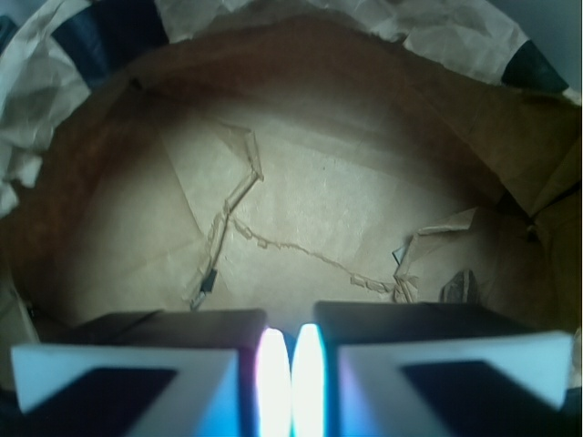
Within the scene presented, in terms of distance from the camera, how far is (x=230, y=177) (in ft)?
0.610

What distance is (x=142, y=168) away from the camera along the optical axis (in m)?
0.186

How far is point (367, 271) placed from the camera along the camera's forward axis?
176 mm

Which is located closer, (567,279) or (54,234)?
(567,279)

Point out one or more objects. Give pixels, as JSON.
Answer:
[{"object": "ring", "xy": [83, 136]}]

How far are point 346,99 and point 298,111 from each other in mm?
31

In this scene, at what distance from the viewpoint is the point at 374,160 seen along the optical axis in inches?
7.31

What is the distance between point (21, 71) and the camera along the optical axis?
0.097 metres

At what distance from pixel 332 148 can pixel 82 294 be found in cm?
17.5

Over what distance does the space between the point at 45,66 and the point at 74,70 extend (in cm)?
1.0

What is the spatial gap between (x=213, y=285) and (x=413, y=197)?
131mm

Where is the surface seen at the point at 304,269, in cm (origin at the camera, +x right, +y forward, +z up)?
(1.6, 17.8, -2.7)

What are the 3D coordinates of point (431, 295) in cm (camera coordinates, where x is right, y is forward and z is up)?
(8.9, 16.9, -4.2)

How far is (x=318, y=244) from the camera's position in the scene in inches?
7.09

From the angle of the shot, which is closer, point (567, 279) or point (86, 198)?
point (567, 279)

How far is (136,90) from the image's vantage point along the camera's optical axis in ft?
0.628

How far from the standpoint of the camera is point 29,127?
0.103 metres
